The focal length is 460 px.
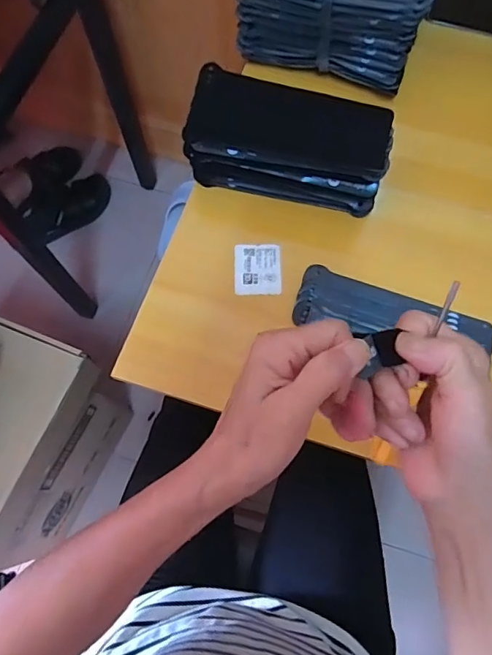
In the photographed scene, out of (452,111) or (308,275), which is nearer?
(308,275)

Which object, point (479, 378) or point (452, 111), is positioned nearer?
point (479, 378)

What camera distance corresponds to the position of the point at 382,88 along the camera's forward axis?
1.798 feet

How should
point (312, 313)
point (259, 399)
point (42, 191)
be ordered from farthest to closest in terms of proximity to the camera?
point (42, 191), point (312, 313), point (259, 399)

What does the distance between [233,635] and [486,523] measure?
233mm

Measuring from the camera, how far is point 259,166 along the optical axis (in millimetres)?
487

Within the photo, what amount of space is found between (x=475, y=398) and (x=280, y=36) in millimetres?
498

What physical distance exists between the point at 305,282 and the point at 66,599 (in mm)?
334

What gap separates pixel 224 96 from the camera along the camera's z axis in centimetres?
45.7

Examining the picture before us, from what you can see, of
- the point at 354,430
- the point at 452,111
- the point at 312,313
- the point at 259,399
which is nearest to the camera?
the point at 259,399

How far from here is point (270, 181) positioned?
0.506 meters

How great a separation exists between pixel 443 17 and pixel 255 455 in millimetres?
656

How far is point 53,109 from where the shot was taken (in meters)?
1.180

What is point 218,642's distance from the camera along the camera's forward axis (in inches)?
13.95

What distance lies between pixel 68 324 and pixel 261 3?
2.354 feet

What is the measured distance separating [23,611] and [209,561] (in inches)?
12.68

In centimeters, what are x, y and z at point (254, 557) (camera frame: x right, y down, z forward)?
(1.1, 27.8, 56.5)

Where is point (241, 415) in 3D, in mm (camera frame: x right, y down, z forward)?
(-2, 44, 234)

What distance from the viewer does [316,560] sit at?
50.2 centimetres

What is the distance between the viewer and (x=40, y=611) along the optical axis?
27.2cm

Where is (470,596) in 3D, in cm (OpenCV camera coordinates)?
(12.9, 15.4, 26.4)

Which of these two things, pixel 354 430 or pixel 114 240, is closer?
pixel 354 430

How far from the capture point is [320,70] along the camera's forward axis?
56.1 cm
